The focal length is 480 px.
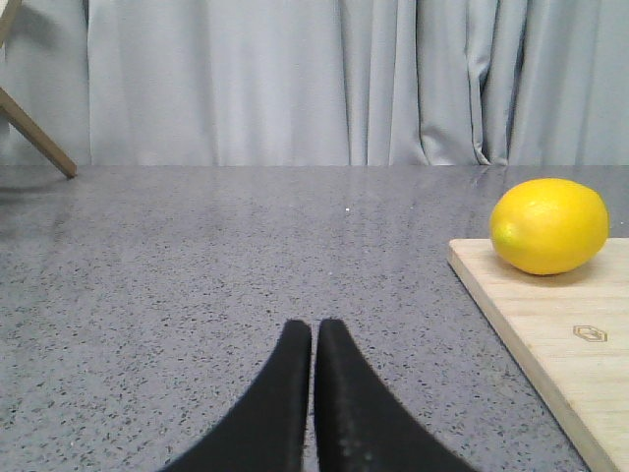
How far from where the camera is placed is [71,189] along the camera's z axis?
59.8cm

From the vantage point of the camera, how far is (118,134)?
69.2 cm

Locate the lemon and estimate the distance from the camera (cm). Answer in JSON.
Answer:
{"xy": [549, 225], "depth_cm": 30.2}

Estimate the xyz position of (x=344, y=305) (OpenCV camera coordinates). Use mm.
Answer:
(20, 61, 331)

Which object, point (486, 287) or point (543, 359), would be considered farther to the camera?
point (486, 287)

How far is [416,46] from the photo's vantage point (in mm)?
663

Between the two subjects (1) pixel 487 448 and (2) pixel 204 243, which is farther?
(2) pixel 204 243

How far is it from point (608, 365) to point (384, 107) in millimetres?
495

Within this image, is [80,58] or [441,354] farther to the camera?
[80,58]

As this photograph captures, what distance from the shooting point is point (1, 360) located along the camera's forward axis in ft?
0.901

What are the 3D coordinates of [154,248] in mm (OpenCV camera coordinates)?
(-140, 28, 425)

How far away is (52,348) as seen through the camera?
0.938 feet

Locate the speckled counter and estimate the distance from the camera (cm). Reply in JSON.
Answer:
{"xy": [197, 265], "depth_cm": 39.1}

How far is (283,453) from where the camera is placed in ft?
0.210

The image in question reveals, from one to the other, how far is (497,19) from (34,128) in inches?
22.95

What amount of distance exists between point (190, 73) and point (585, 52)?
21.91 inches

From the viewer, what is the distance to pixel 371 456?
64mm

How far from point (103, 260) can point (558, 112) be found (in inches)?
25.33

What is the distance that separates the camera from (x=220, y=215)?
506 millimetres
